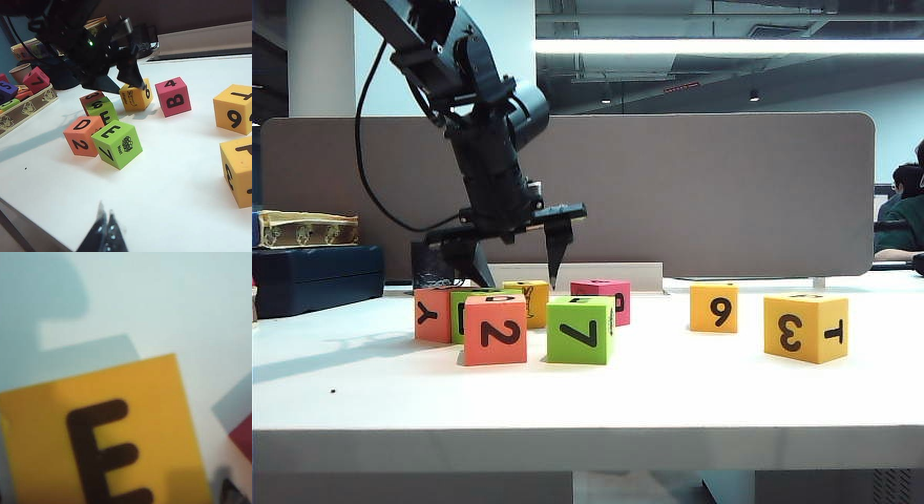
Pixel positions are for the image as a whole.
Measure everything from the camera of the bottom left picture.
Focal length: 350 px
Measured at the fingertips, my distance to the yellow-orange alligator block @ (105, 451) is 1.2 cm.
